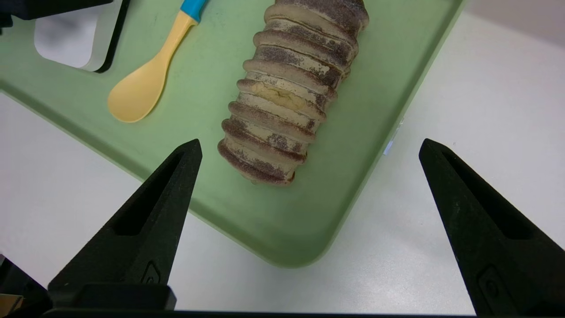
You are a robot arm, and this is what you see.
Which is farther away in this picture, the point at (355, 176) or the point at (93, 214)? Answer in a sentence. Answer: Depth comparison of the point at (355, 176) and the point at (93, 214): the farther is the point at (93, 214).
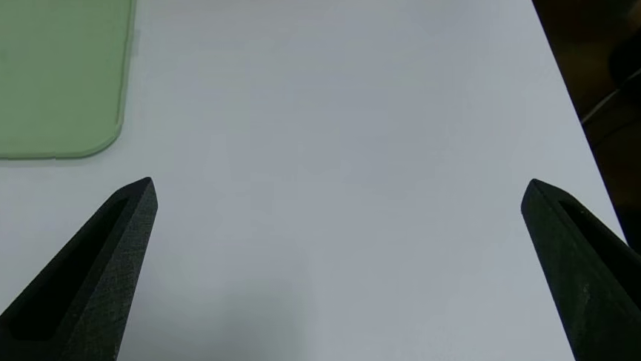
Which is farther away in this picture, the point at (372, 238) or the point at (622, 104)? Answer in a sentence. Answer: Depth comparison of the point at (372, 238) and the point at (622, 104): the farther is the point at (622, 104).
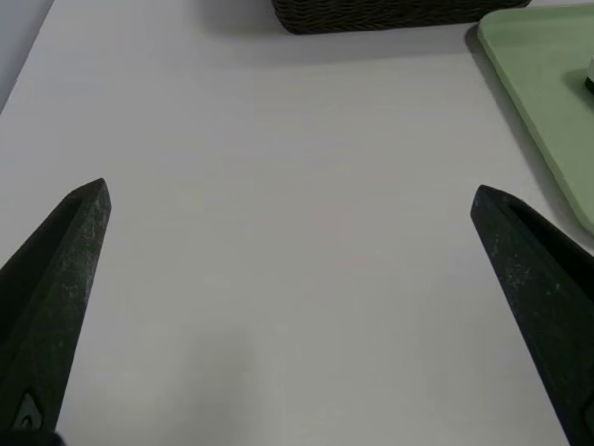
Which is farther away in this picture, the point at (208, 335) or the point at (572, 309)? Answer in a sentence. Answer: Depth comparison of the point at (208, 335) and the point at (572, 309): the farther is the point at (208, 335).
